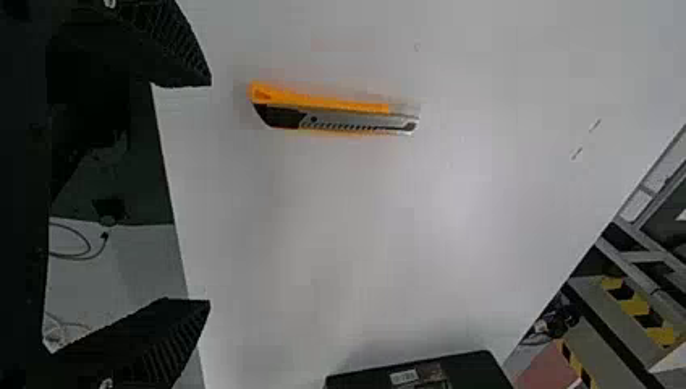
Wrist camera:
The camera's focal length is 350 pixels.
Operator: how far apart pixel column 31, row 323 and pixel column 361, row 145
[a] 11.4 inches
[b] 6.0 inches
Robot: a
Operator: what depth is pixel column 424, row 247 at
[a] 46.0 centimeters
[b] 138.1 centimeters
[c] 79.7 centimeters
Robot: a
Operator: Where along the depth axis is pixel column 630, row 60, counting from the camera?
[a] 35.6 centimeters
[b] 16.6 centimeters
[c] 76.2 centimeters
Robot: a
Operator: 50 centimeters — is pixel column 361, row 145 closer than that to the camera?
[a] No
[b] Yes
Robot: b
